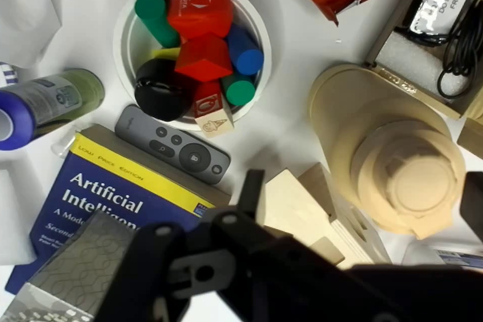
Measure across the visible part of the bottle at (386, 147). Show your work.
True size ≈ 8.8 cm
Edges: (344, 198), (423, 103)
Size in pixels = √((423 - 344)² + (198 - 103)²) = 124 px
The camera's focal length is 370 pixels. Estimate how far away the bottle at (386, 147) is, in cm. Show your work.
Depth = focal length · true size / size in pixels = 370 · 8.8 / 124 = 26.3 cm
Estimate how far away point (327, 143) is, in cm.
29.1
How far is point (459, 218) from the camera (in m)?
0.52
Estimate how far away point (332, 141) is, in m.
0.28
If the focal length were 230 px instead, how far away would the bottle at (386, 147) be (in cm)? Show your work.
Depth = focal length · true size / size in pixels = 230 · 8.8 / 124 = 16.3 cm
